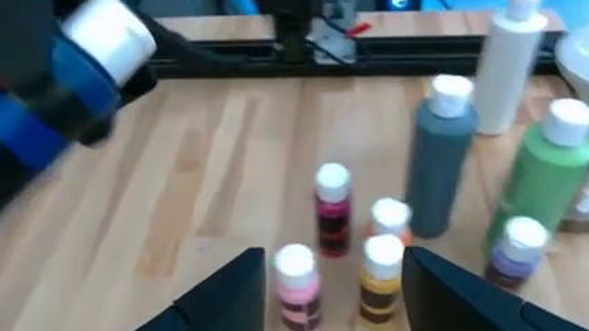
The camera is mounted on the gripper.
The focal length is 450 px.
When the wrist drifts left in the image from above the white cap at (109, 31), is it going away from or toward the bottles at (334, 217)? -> Away from
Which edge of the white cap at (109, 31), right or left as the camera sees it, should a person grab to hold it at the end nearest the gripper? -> Right
